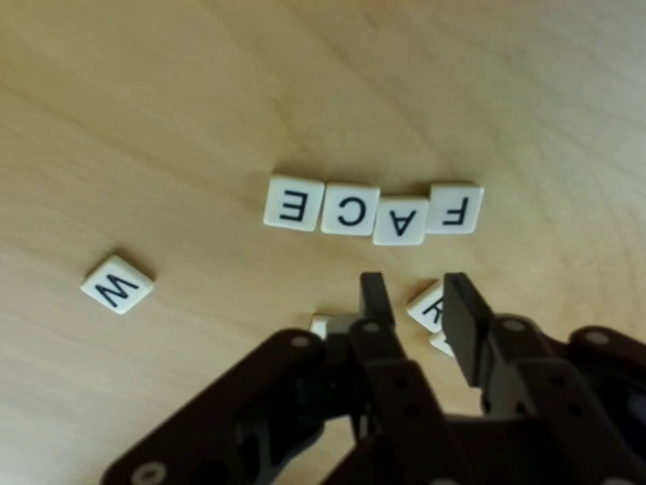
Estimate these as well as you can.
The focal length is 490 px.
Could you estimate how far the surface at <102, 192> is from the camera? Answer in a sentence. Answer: The distance from the camera to the surface at <102, 192> comes out to 165 mm.
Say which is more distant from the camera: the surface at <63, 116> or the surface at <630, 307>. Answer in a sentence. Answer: Between the surface at <63, 116> and the surface at <630, 307>, the object deeper in the scene is the surface at <630, 307>.
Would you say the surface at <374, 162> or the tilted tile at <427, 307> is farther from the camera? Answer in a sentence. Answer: Comparing the tilted tile at <427, 307> and the surface at <374, 162>, the more distant object is the tilted tile at <427, 307>.
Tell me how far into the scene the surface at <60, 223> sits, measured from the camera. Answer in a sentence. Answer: The camera sees the surface at <60, 223> at a depth of 169 mm.
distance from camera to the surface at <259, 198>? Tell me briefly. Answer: The depth of the surface at <259, 198> is 171 mm.
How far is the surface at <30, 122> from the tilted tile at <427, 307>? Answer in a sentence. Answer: The estimated distance from the tilted tile at <427, 307> to the surface at <30, 122> is 154 mm.
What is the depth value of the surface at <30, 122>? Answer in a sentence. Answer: The distance from the camera to the surface at <30, 122> is 151 mm.
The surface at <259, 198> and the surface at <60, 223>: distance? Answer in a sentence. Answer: The actual distance between the surface at <259, 198> and the surface at <60, 223> is close to 68 mm.
